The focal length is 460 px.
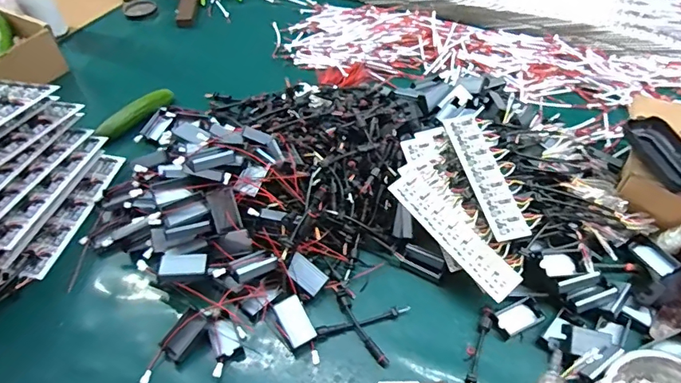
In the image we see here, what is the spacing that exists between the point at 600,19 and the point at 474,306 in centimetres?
65.8

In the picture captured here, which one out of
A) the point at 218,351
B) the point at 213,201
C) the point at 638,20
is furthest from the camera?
the point at 638,20

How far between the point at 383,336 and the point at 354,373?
0.168ft

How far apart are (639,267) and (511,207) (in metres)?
0.18

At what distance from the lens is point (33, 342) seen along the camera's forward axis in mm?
496

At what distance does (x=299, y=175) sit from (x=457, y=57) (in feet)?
1.48

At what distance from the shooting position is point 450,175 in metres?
0.56

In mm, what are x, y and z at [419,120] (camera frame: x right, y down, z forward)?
(113, -100, 649)

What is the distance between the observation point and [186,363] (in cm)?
48.6

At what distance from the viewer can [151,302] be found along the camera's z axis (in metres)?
0.54

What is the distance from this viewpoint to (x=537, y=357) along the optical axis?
0.49 metres

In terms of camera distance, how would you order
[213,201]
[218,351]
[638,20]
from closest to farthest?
1. [218,351]
2. [213,201]
3. [638,20]

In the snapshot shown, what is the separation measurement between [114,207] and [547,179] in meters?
0.56

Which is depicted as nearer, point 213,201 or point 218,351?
point 218,351

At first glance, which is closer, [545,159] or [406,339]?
[406,339]

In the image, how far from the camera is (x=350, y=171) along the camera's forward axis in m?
0.57

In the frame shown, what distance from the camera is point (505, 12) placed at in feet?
2.96

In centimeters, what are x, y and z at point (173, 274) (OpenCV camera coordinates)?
(-18.5, 9.2, 50.5)

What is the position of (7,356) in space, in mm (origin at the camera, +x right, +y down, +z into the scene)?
(-353, 175, 484)

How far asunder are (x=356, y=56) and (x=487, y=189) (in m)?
0.42

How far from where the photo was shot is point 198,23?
950 millimetres

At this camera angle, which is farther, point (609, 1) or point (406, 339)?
point (609, 1)

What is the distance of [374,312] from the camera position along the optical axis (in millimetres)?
524
